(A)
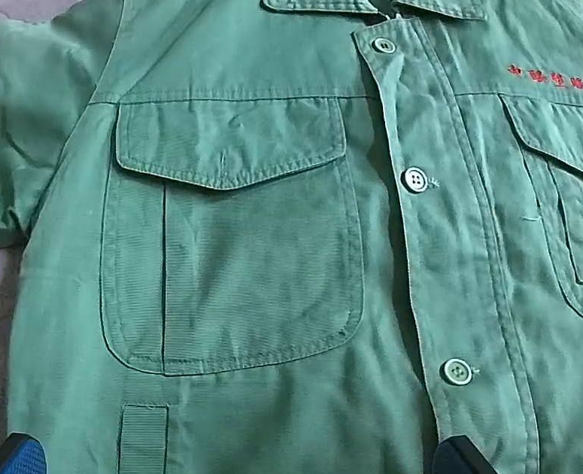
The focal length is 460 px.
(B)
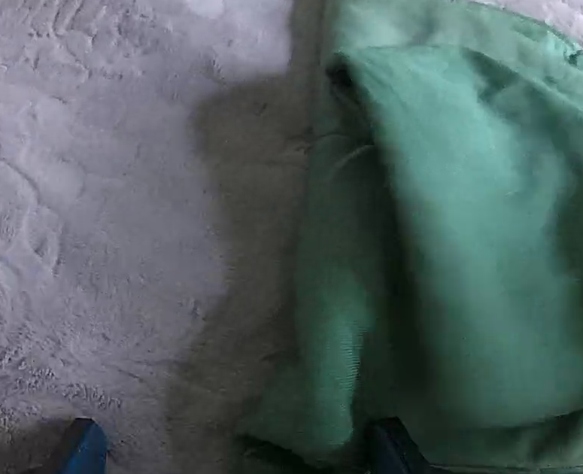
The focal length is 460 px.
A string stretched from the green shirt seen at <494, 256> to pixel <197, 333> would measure 9.0 centimeters.
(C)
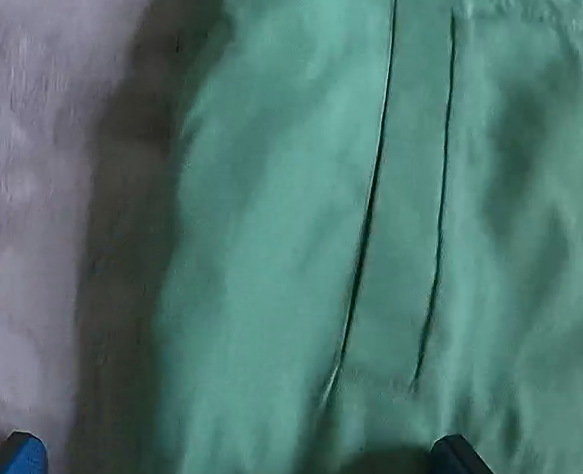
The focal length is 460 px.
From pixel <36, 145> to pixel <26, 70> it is 2.5 centimeters.
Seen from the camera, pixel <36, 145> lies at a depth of 11.2 centimeters.
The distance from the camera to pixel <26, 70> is 11.2 centimeters.
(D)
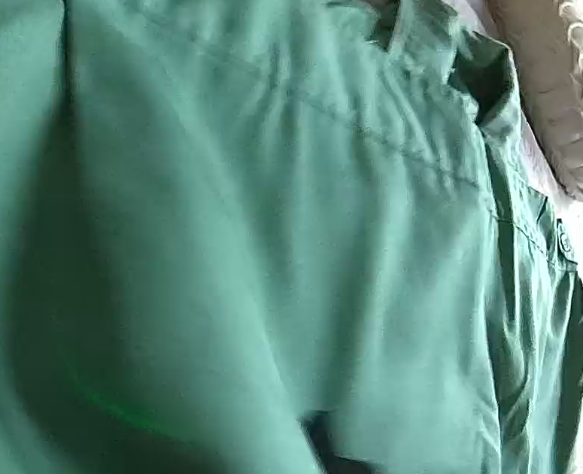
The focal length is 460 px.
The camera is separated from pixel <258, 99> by 15.1 centimeters.
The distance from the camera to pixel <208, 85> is 13.9 centimeters.
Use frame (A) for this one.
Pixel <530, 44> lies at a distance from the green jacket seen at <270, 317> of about 29.8 centimeters.
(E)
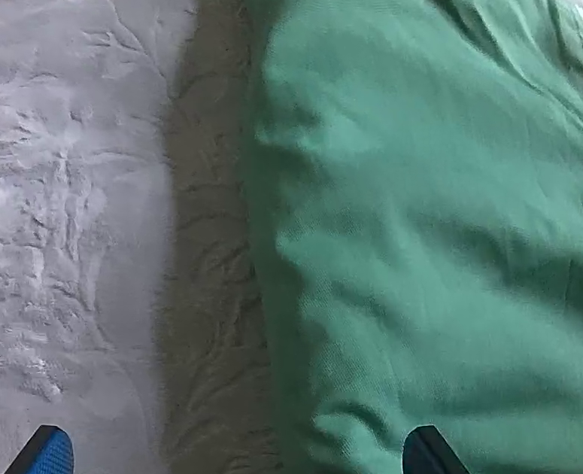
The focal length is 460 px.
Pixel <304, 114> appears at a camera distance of 18.6 centimeters.
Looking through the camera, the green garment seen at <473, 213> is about 17.3 centimeters away.
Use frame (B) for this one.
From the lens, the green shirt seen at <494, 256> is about 13.2 centimeters away.
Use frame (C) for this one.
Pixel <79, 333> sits 10.7 centimeters from the camera.
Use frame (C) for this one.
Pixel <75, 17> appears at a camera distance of 11.9 centimeters.
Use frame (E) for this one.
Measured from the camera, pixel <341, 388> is 14.2 centimeters away.
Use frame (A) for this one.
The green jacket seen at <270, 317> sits 22.9 centimeters from the camera.
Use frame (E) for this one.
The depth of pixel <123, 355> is 19.5 centimeters.
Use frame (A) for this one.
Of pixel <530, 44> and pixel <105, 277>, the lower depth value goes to pixel <105, 277>.
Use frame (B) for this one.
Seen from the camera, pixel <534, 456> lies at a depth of 11.8 centimeters.
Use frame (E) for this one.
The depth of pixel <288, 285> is 15.9 centimeters.
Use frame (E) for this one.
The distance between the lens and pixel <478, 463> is 14.4 centimeters.
